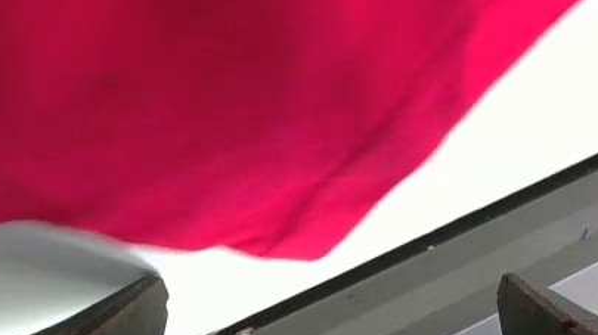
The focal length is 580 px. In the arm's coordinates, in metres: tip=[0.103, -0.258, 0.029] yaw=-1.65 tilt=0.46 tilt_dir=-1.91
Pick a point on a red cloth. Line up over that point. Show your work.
Red cloth: at (228, 47)
Where the gripper would land: (304, 237)
Offset right in the picture ≈ -0.010 m
Offset up in the picture ≈ 0.069 m
Picture right, in the arm's axes = (cos(yaw), sin(yaw)) = (cos(-1.65), sin(-1.65)) = (-0.079, -0.997)
Picture up, in the arm's axes = (-sin(yaw), cos(yaw)) = (0.997, -0.079)
Move = offset right * picture right + offset up * picture up = -0.010 * (-0.079, -0.997) + 0.069 * (0.997, -0.079) = (0.070, 0.005) m
Target = tip + move = (0.103, -0.258) + (0.070, 0.005) = (0.173, -0.253) m
Length of the move = sqrt(0.070^2 + 0.005^2) = 0.070 m
Lined up to begin with (within 0.02 m)? 0.070 >= 0.02, so no
